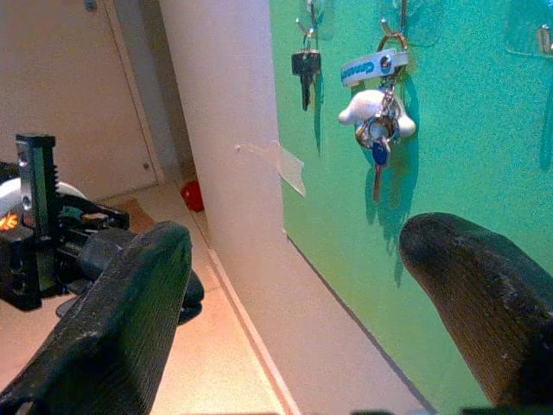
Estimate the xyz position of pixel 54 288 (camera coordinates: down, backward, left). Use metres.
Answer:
(0.041, -0.168, 0.108)

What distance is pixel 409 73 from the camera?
0.218 m

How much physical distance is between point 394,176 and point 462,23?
0.108 m

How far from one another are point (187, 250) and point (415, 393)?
1.047ft

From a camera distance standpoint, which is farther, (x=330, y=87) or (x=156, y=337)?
(x=330, y=87)

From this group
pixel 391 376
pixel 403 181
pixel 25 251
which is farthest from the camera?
pixel 391 376

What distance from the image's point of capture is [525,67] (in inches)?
6.21

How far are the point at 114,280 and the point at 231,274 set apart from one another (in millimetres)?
1008

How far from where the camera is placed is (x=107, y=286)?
0.066 meters

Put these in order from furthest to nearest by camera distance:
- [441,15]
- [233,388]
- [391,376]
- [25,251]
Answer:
[233,388]
[391,376]
[441,15]
[25,251]

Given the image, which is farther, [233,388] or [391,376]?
[233,388]

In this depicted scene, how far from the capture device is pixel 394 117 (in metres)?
0.220

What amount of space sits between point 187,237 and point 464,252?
6.9cm

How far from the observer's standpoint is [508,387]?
0.066m

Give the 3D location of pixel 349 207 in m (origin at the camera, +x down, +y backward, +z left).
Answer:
(0.002, -0.324, -0.070)

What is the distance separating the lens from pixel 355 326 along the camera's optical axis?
395 mm

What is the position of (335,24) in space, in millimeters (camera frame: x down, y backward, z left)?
(-141, -268, -47)

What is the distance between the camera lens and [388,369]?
1.166 ft

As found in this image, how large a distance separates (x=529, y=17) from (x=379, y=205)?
15.6 cm

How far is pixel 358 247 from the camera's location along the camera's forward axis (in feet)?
1.086

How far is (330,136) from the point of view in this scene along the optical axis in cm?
32.0
